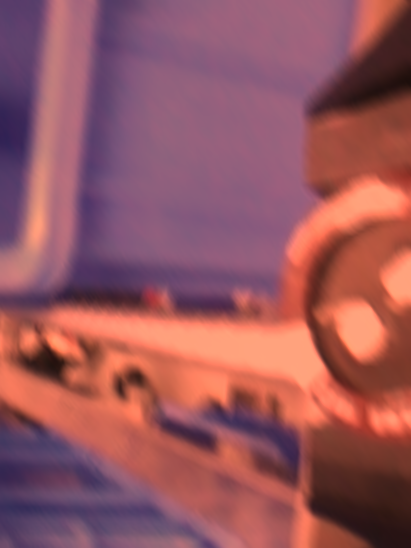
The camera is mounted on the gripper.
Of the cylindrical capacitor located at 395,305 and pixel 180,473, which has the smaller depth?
the cylindrical capacitor located at 395,305
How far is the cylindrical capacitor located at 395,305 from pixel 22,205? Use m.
0.689 meters
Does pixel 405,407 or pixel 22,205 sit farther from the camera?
pixel 22,205
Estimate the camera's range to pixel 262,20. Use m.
0.392 meters
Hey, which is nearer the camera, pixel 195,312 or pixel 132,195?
pixel 132,195
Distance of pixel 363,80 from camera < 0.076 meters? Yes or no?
no
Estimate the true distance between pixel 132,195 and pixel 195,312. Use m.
0.247 meters
